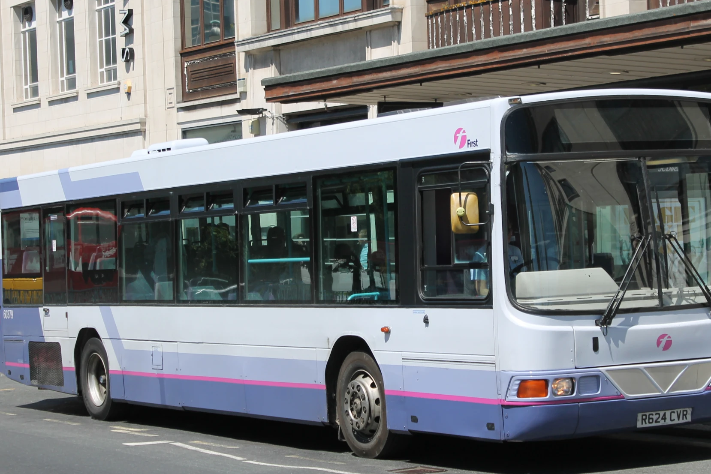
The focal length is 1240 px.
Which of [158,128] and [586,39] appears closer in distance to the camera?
[586,39]

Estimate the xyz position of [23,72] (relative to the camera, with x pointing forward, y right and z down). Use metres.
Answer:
(36.67, -9.75, -4.84)

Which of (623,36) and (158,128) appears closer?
(623,36)

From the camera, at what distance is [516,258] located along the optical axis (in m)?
9.23

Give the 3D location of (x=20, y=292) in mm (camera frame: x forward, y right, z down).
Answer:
(16628, -4478, 750)

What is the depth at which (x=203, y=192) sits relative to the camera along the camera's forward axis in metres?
13.0

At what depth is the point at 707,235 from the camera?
988 centimetres

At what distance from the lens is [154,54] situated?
30.7 metres

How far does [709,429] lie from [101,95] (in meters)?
24.2

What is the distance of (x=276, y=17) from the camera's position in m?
27.4

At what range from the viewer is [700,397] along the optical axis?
381 inches

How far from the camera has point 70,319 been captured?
610 inches

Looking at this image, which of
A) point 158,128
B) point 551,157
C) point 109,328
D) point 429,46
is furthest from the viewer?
point 158,128

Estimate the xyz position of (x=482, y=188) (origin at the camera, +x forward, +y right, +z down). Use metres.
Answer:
(9.51, 0.98, -0.37)

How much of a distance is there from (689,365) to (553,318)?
4.26 ft

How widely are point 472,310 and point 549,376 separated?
0.85m

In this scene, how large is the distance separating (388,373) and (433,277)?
0.99 metres

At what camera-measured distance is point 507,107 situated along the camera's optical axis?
9.36 meters

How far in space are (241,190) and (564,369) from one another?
446cm

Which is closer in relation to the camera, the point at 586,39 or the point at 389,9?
the point at 586,39

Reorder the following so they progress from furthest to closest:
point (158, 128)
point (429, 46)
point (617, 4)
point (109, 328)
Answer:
point (158, 128)
point (429, 46)
point (617, 4)
point (109, 328)

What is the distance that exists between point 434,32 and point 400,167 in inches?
510

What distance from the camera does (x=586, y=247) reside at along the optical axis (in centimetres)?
928
